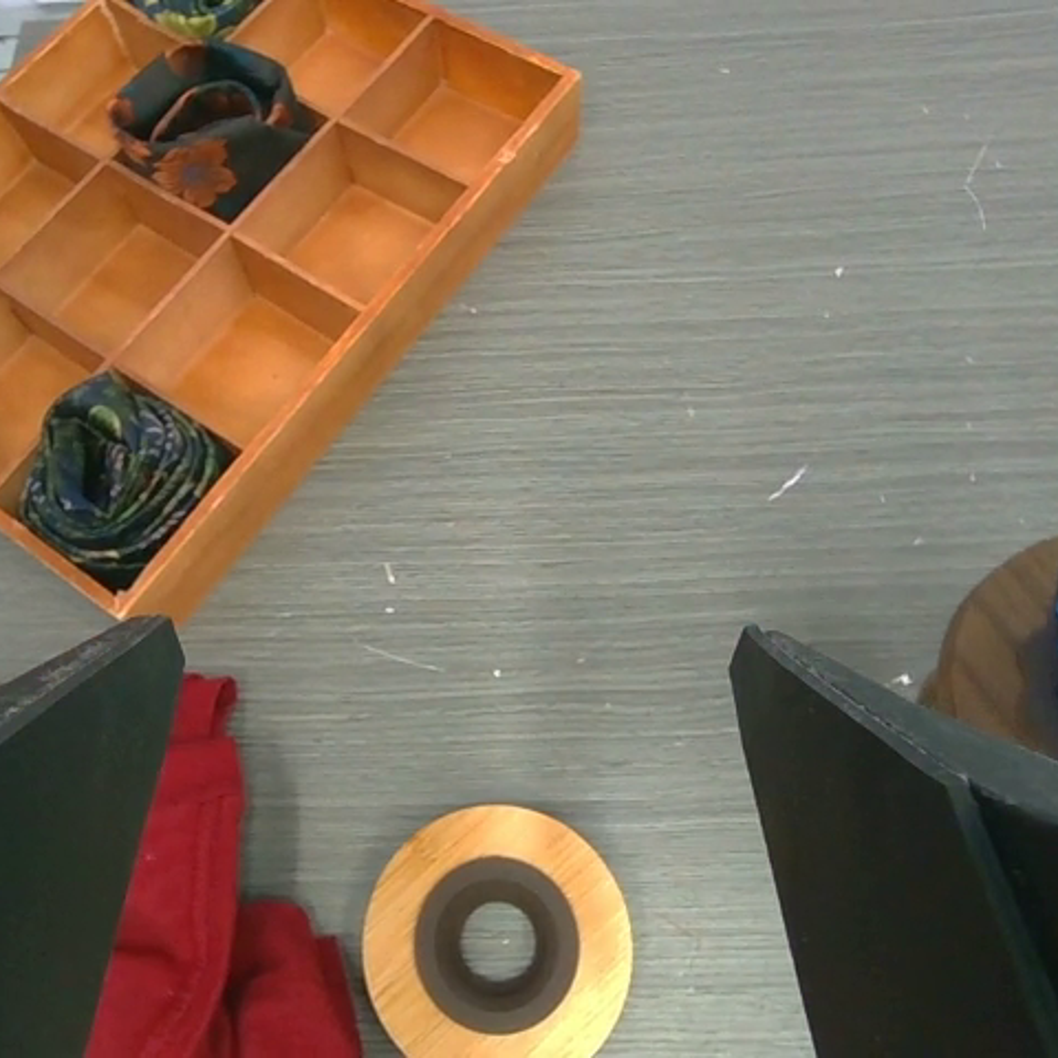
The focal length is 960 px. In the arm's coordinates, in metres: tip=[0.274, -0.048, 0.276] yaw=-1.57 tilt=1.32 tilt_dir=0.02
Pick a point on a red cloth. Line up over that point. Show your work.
Red cloth: at (228, 979)
Going straight down, the gripper lands at: (490, 847)
Gap right in the image ≈ -0.098 m
Gap up in the image ≈ -0.046 m
Image right, in the arm's axes = (cos(yaw), sin(yaw)) = (cos(-1.57), sin(-1.57)) = (0.001, -1.000)
Image up, in the arm's axes = (-sin(yaw), cos(yaw)) = (1.000, 0.001)
Move = gap right × image right + gap up × image up = -0.098 × (0.001, -1.000) + (-0.046) × (1.000, 0.001) = (-0.046, 0.098) m
Goal = tip + move = (0.274, -0.048) + (-0.046, 0.098) = (0.228, 0.050) m
Distance to move = √((-0.046)² + 0.098²) = 0.108 m
Lined up before moving (within 0.02 m)? 0.108 ≥ 0.02, so no
